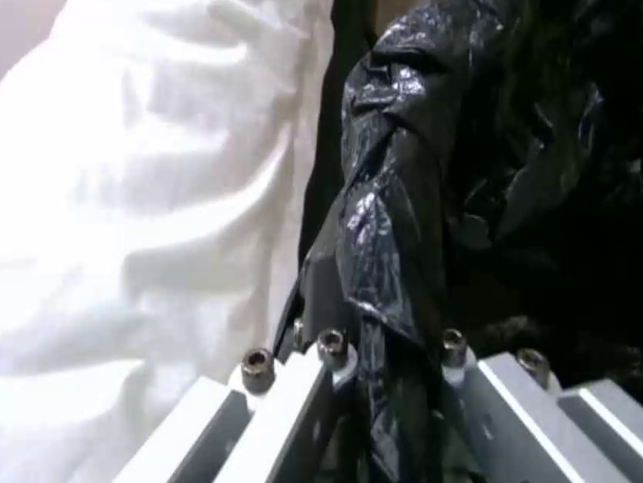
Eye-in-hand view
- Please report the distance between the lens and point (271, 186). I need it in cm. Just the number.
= 35.8
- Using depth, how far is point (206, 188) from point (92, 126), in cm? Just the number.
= 8.3
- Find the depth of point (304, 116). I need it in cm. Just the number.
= 43.7
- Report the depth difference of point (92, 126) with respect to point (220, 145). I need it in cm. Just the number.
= -5.4
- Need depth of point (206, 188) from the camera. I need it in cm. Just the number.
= 30.4
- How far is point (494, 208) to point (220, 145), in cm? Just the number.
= 23.9
